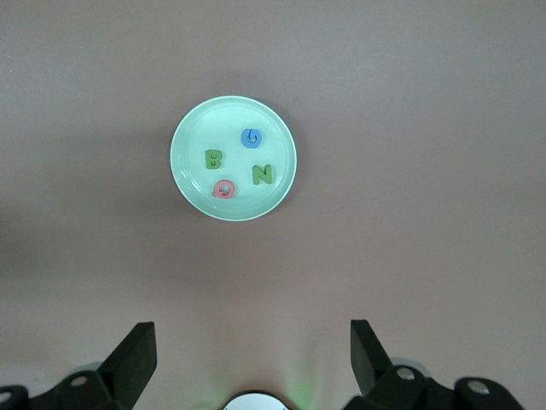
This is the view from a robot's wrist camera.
**In the left-right direction, how far is the green plate at (192,137) from the fingers? Reply in plain English.**
The side offset from the fingertips to the green plate at (192,137) works out to 117 mm left.

**What is the projected distance from the fingertips to the green plate at (192,137) along the approach direction? Reply in plain English.**
The gripper's remaining advance to be level with the green plate at (192,137) is 380 mm.

**Where does the green plate at (192,137) lie vertically with respect to the gripper's line of approach, according to the wrist camera? Reply in plain English.**
In the gripper frame, the vertical correction needed to align with the green plate at (192,137) is 126 mm up.

